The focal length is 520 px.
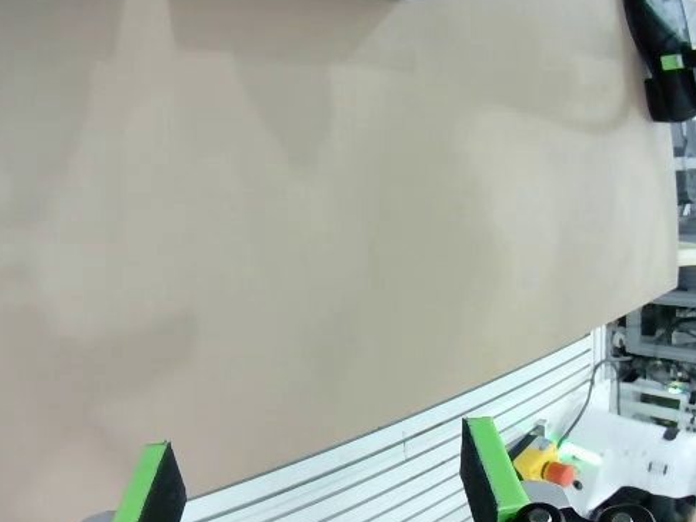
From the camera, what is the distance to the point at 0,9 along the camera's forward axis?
24.4cm

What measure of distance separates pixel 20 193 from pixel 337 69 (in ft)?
0.818

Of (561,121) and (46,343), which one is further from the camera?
(561,121)

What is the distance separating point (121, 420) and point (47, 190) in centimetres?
15.3

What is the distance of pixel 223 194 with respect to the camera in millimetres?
340

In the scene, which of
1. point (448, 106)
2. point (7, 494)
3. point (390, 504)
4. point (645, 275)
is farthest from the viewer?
point (645, 275)

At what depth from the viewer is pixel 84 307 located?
0.288m

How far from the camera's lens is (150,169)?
0.310 metres

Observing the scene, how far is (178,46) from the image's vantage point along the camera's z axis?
0.317m

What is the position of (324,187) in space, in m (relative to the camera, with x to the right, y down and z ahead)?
(-0.017, -0.055, 0.386)

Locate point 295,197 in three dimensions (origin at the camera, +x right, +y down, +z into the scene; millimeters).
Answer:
(-37, -46, 372)

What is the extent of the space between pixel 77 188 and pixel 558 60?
555 millimetres

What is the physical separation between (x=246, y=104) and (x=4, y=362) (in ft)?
0.765

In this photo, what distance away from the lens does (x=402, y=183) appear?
1.413 feet

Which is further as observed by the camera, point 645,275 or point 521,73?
point 645,275

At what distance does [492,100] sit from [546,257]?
0.185 metres

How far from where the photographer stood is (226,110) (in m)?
0.339

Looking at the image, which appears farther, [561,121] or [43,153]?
[561,121]

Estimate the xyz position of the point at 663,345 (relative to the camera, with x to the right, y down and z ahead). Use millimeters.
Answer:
(1702, 421, 2398)

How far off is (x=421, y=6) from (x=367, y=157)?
0.549 ft

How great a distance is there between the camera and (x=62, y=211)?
0.914 feet

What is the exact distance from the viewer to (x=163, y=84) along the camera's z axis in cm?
31.2

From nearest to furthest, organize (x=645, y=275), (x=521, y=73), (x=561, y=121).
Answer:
(x=521, y=73) → (x=561, y=121) → (x=645, y=275)
